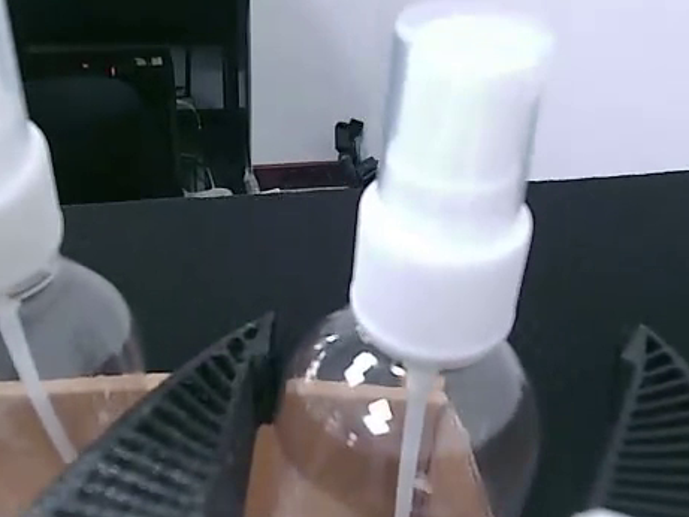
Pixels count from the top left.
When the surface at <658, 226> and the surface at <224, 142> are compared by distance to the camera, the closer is the surface at <658, 226>.
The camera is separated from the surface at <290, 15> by 58.2 inches.
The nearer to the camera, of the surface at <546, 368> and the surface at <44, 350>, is the surface at <44, 350>.
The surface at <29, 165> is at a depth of 3.8 inches.
